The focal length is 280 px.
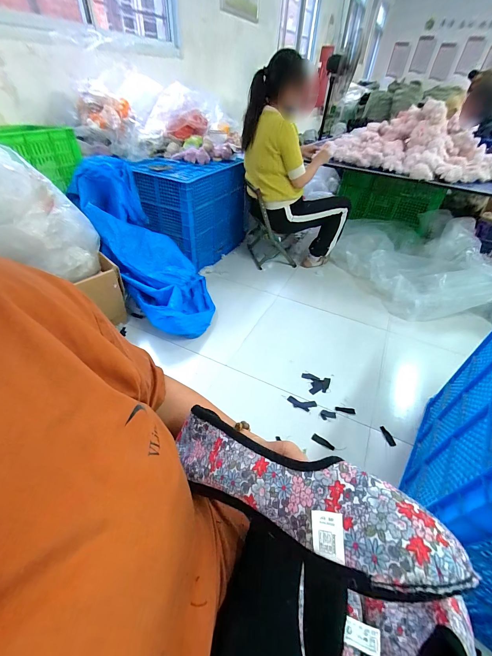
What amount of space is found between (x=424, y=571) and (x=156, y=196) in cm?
169.4

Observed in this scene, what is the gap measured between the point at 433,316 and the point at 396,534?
1.550 meters

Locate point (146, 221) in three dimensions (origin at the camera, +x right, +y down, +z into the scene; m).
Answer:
(-0.526, -0.561, 1.465)

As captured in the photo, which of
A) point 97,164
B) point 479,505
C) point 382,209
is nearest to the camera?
point 479,505

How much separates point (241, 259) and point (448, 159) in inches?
49.52

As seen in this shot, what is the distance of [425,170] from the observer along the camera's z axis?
4.755 ft

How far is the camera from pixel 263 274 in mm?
1708

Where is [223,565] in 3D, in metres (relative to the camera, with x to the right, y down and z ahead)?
(-0.024, 0.255, 0.288)

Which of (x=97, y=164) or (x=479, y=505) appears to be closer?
(x=479, y=505)

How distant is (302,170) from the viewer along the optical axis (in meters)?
1.374

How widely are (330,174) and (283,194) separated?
1.285 metres

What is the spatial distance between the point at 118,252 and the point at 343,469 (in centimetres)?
140.2

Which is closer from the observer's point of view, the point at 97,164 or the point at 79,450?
the point at 79,450

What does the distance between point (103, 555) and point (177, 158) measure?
6.405ft

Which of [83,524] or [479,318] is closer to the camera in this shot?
[83,524]

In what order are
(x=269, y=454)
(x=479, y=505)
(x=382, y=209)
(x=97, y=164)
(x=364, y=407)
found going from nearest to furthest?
1. (x=269, y=454)
2. (x=479, y=505)
3. (x=364, y=407)
4. (x=97, y=164)
5. (x=382, y=209)

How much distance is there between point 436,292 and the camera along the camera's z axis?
1.429 metres

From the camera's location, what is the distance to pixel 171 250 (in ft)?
4.682

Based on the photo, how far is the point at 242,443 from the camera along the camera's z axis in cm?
26.4

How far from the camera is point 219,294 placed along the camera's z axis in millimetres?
1661

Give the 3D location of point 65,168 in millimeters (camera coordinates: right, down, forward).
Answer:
(-901, -794, 1384)

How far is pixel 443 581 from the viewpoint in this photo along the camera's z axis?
0.161m

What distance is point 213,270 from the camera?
5.687ft
